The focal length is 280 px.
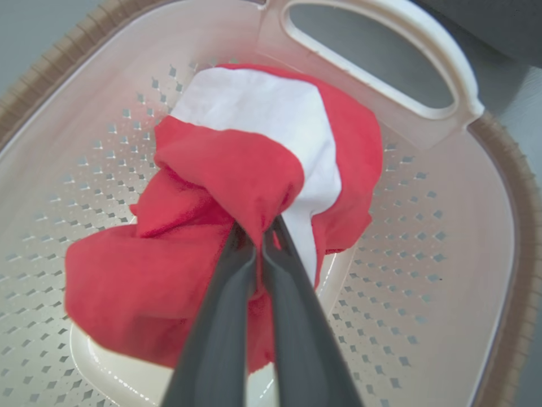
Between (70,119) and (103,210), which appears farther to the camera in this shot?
(103,210)

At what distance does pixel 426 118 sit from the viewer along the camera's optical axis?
143 millimetres

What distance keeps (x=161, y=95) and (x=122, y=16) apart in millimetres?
58

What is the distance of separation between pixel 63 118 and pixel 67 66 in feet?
0.086

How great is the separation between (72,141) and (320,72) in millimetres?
141

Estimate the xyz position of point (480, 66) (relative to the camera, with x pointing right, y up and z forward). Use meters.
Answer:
(0.237, 0.155, 0.302)

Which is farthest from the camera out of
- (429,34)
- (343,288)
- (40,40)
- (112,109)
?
(40,40)

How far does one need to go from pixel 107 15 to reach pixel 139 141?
0.086 metres

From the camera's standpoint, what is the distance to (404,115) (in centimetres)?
14.9

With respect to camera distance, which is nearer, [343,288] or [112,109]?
[112,109]

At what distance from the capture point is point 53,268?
17.8cm

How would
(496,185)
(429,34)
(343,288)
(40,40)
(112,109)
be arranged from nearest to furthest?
(429,34), (496,185), (112,109), (343,288), (40,40)

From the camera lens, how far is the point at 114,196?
20.1cm

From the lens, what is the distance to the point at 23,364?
168 millimetres

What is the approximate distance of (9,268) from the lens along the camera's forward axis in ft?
0.476

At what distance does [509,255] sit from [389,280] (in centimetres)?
7.9

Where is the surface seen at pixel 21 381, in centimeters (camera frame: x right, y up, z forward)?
(-15.6, -11.2, 16.3)

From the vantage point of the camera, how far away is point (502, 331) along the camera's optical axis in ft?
0.383

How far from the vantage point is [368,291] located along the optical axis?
208mm

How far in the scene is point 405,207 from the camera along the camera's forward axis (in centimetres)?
18.9

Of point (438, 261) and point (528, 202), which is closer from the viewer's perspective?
point (528, 202)

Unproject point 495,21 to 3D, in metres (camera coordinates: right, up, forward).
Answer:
(0.205, 0.165, 0.237)

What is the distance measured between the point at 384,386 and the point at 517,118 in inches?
12.89
